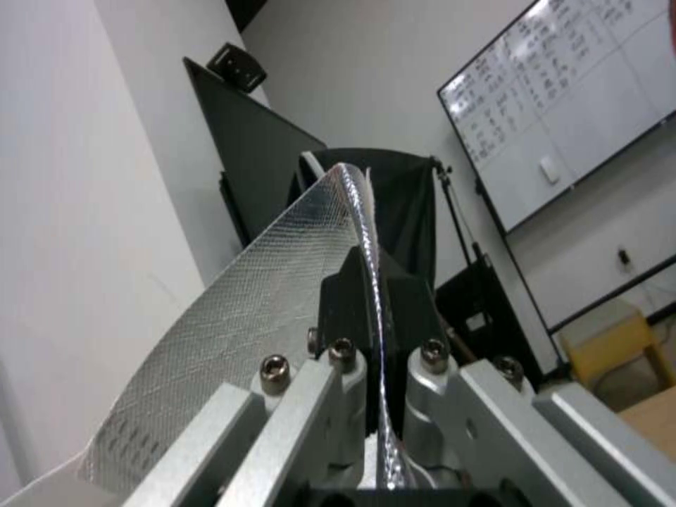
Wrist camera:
Prompt: How much more depth does point (x=622, y=160) have than point (x=34, y=133) in m?
Response: 1.25 m

Prompt: How much more depth does point (x=626, y=160) have than point (x=82, y=260) in m?
Response: 1.26 m

Prompt: From where the camera sits, does point (x=47, y=259) lie nearer than point (x=312, y=31)? Write 1 for yes and 0 for no.
Response: 1

Prompt: Could you estimate how far point (x=434, y=108) is from the camera in m?
Response: 2.64 m

Prompt: Report the point-to-point distance between point (x=434, y=108) and point (x=622, y=160). Give it in m.
Response: 1.28 m

